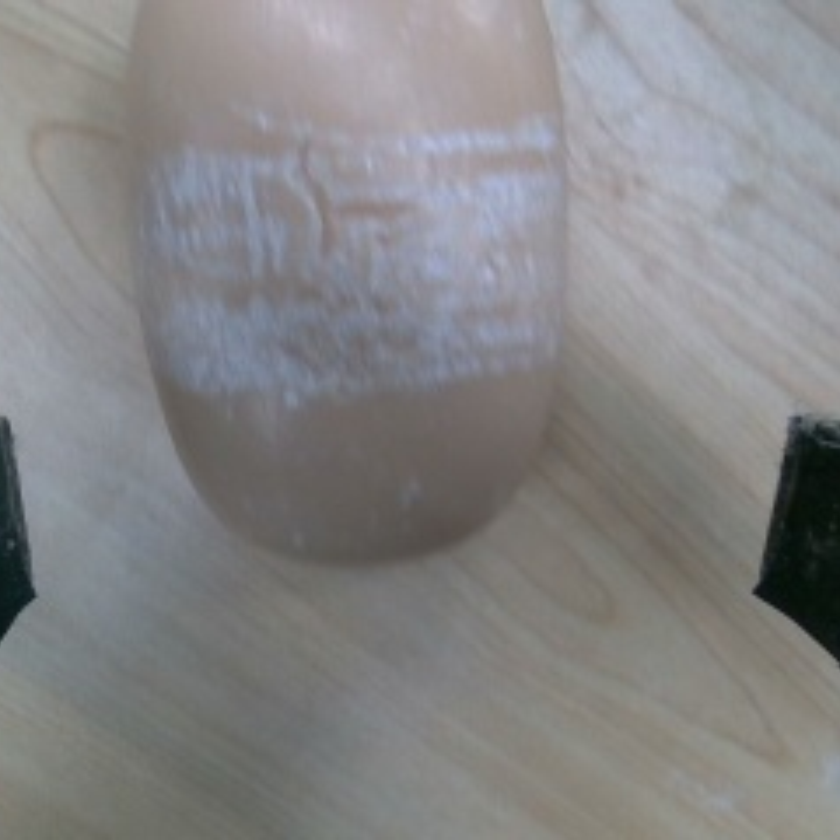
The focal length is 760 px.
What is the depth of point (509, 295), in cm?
9.5
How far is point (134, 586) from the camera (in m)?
0.139
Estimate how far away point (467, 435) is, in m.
0.100
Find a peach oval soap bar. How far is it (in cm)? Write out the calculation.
Position in the image: (355, 264)
Edge pixels: (138, 280), (565, 280)
Size in the image = 565 - 138 = 427 px
Physical size ≈ 5.5 cm
Depth = focal length · physical size / size in the image = 760 · 5.5 / 427 = 9.8 cm
